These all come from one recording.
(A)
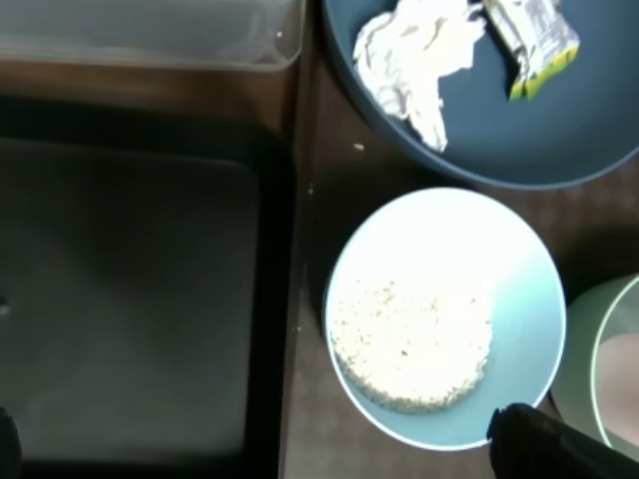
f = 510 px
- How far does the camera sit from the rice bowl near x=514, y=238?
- 264 mm.
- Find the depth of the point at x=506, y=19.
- 291 mm.
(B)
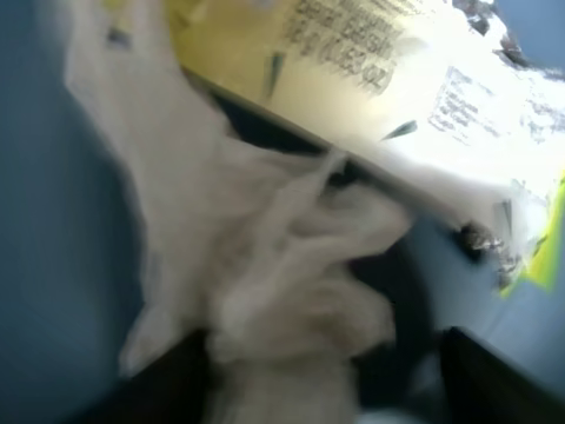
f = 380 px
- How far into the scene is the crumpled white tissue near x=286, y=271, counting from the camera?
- 80 mm.
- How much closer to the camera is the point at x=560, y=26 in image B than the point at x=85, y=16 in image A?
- 128 mm.
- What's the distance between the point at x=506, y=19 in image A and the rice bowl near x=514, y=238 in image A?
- 121 mm.
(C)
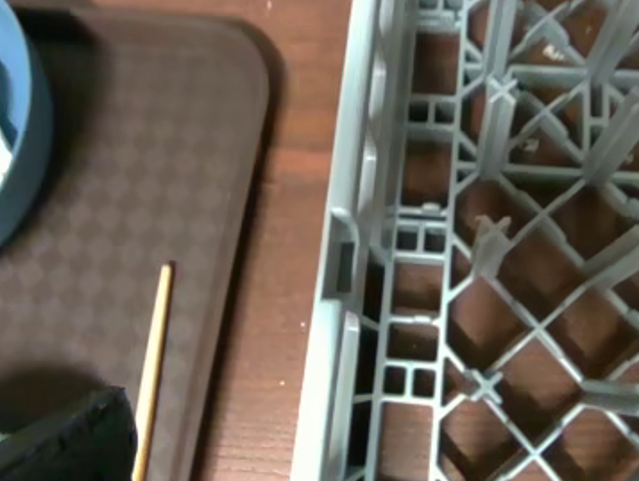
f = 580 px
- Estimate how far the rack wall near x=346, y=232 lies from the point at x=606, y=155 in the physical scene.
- 125 mm.
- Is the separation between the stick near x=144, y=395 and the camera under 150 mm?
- No.
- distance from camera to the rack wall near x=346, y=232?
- 206 mm.
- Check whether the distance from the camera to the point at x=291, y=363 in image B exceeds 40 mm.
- Yes.
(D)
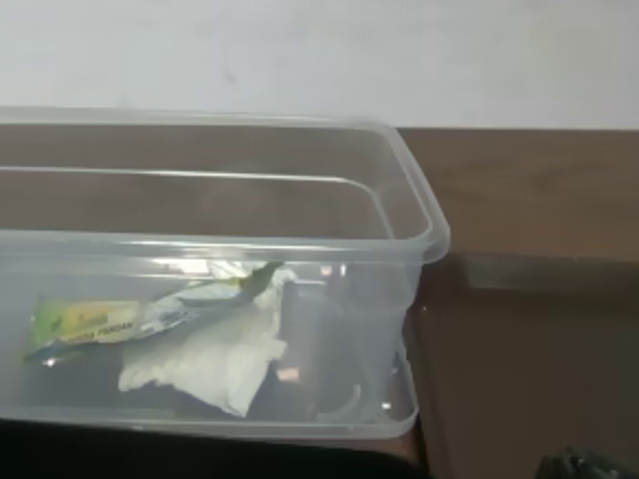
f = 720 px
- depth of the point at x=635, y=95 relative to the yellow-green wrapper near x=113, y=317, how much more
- 375 mm.
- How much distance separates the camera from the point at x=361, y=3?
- 577 mm.
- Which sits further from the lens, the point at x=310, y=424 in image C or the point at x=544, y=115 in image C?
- The point at x=544, y=115 in image C.
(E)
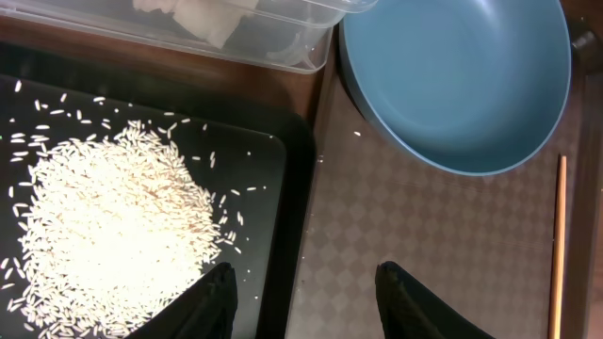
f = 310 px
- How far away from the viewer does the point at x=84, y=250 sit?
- 188 mm.
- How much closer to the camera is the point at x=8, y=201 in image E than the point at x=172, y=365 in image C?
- 126 mm.
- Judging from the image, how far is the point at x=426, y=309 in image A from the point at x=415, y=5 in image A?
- 159 mm.
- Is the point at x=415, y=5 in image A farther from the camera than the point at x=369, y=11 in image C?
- Yes.
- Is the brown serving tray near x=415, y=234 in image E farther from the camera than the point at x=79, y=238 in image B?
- Yes.
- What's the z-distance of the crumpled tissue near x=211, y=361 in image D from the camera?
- 298 mm.
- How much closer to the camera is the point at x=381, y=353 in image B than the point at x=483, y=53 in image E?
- 192 mm.
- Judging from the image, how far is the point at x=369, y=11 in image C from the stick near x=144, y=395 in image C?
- 211 mm.
